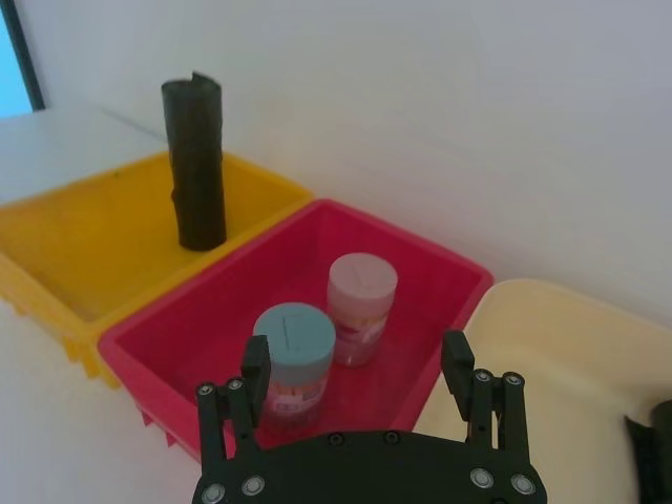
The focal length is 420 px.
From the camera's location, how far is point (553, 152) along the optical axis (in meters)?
0.344

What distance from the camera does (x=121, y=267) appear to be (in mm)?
392

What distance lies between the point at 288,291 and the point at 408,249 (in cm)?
11.9

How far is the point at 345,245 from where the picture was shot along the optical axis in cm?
40.8

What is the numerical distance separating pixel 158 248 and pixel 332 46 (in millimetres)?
265

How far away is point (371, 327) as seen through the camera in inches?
11.95

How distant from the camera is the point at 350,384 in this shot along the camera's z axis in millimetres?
322

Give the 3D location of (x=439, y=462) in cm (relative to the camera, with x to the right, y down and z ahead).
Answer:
(2.6, 5.3, 10.4)

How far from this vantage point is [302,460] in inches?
4.20

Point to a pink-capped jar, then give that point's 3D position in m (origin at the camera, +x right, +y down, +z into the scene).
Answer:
(363,303), at (0.019, 0.036, 0.287)

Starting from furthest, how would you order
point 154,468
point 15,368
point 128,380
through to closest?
point 15,368, point 154,468, point 128,380

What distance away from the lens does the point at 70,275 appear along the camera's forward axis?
1.230 feet

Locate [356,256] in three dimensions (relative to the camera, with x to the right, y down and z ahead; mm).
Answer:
(15, 4, 317)

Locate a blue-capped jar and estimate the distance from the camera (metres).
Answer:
(295, 345), 0.242 metres

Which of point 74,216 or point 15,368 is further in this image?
point 74,216

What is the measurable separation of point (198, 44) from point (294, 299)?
340 millimetres

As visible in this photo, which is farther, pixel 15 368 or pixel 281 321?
pixel 15 368

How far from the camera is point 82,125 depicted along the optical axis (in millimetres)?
623

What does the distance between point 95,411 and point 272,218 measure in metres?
0.197
